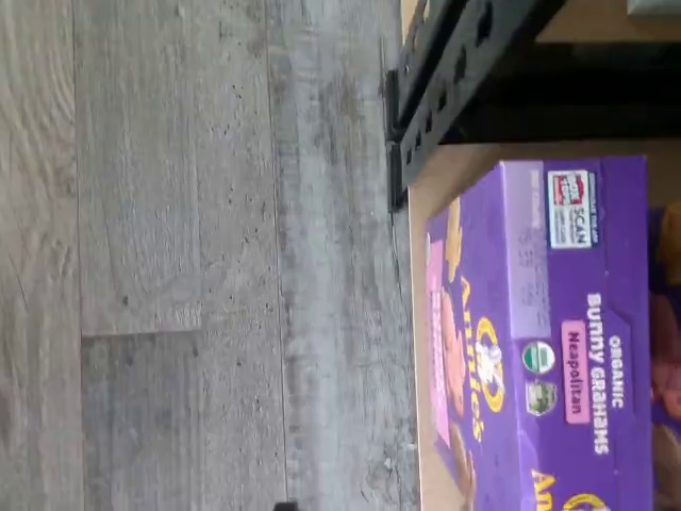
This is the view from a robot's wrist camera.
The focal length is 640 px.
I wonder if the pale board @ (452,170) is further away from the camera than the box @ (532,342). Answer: Yes
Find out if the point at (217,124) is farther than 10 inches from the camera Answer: Yes
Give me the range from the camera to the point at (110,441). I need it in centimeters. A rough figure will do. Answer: 46 centimeters
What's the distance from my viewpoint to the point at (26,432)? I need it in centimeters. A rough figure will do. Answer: 46 centimeters
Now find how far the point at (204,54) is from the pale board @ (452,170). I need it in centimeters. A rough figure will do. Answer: 21 centimeters
